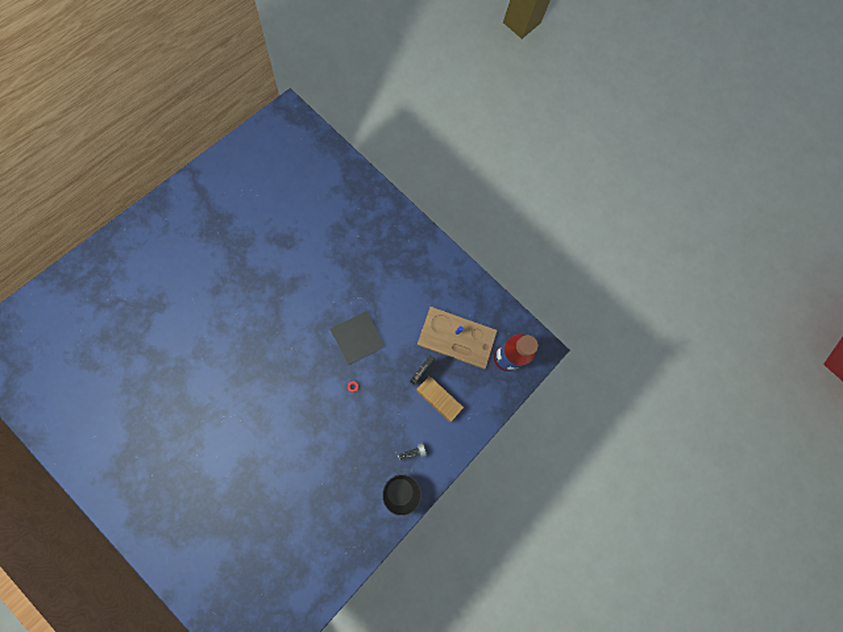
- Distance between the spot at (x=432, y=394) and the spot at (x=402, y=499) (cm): 17.2
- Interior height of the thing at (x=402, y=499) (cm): 4.1
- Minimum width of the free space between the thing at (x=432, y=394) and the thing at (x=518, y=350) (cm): 9.6
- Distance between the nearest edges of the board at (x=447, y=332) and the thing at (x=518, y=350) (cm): 0.8
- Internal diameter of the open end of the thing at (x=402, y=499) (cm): 5.6
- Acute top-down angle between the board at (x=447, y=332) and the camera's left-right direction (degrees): 19
